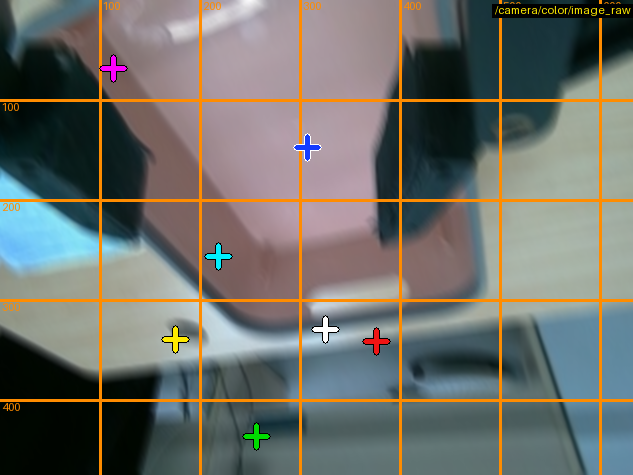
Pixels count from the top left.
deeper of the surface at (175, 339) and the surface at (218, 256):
surface at (175, 339)
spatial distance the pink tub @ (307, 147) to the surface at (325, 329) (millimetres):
142
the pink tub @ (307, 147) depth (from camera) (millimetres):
312
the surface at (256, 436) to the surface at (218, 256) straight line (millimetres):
1351
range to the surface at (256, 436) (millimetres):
1492
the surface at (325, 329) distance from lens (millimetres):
342
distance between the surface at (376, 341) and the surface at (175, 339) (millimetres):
1306
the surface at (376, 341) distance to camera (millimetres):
1762
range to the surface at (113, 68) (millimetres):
255
